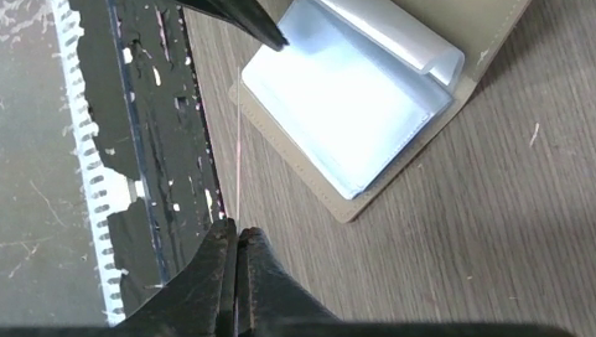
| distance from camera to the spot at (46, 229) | 16 in |
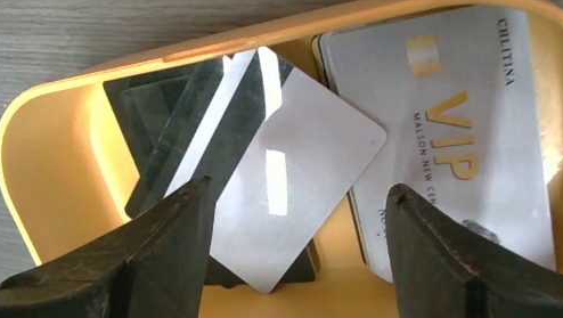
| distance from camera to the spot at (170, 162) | 7 in |
